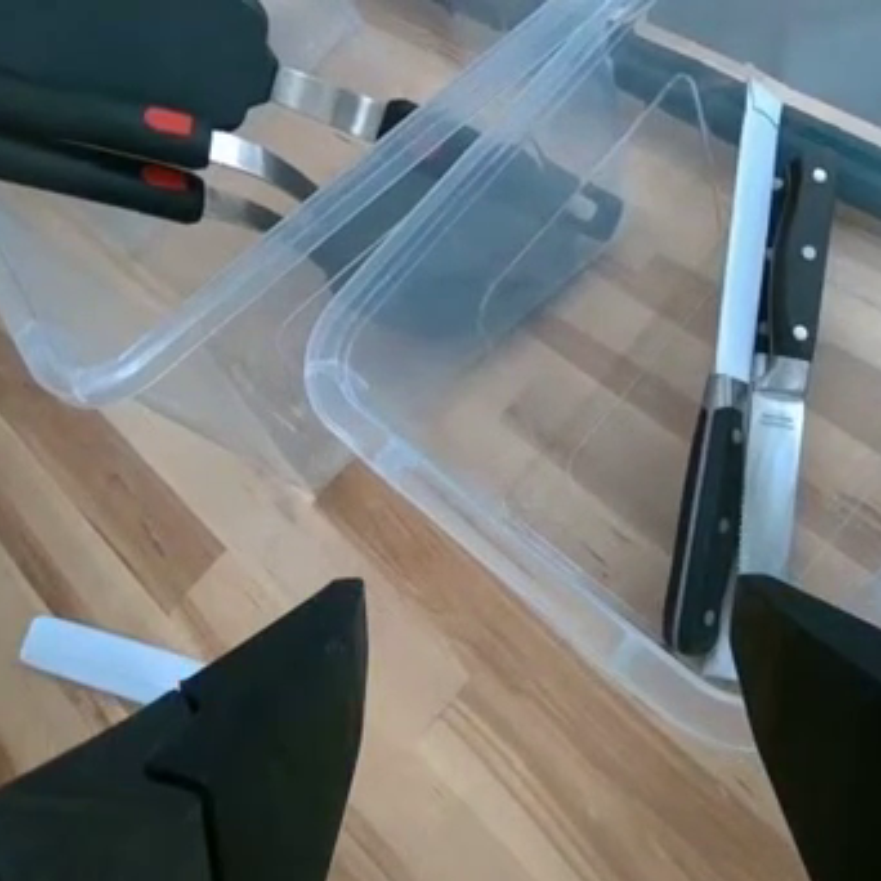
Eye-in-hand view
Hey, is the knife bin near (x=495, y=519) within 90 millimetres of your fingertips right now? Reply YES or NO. NO.
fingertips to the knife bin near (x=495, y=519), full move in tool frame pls 7 millimetres left, 40 millimetres down, 114 millimetres forward.
